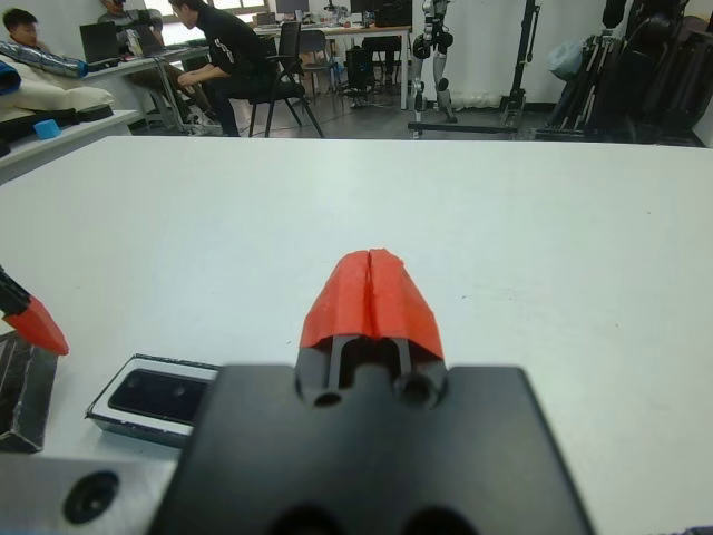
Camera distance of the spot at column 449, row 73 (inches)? 114.0 in
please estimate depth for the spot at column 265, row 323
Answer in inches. 11.1 in
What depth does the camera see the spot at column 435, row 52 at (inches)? 107.4 in
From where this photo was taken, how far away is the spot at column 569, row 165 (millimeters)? 473 mm
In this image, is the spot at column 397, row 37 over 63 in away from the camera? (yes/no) yes
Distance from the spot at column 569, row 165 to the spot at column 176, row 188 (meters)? 0.587 m
